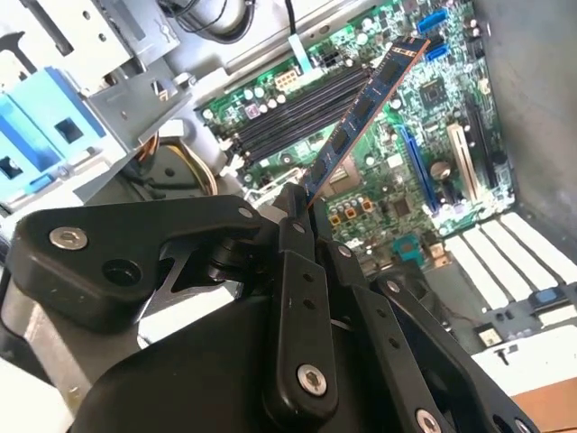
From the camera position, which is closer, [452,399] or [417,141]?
[452,399]

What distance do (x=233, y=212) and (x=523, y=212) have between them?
373 millimetres

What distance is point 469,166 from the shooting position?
34.1 centimetres

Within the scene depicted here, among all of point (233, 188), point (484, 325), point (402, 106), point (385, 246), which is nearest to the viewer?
point (484, 325)

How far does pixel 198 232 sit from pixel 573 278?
32.9cm

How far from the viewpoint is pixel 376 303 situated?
93 mm

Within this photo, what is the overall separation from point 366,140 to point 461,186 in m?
0.11

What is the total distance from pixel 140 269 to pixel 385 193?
32.8 cm

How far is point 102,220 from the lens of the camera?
77 mm

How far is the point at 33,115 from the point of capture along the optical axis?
17.4 cm

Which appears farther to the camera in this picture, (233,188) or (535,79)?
(233,188)

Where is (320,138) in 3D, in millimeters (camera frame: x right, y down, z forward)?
(31, -74, 340)

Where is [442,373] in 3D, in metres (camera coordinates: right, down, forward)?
(0.039, 0.040, 0.090)

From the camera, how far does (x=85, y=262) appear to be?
0.215 ft

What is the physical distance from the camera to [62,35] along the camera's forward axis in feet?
0.55

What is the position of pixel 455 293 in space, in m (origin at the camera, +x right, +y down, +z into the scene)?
(0.158, 0.073, 0.334)

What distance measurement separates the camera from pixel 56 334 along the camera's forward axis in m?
0.06

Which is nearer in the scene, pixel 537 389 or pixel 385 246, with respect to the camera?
pixel 385 246

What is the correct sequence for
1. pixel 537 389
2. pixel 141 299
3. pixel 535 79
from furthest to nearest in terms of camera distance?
pixel 537 389
pixel 535 79
pixel 141 299

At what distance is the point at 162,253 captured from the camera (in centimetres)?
8.3

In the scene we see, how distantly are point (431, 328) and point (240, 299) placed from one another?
0.183 feet

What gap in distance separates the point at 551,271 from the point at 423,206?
0.412 feet

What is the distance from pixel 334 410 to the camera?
61mm
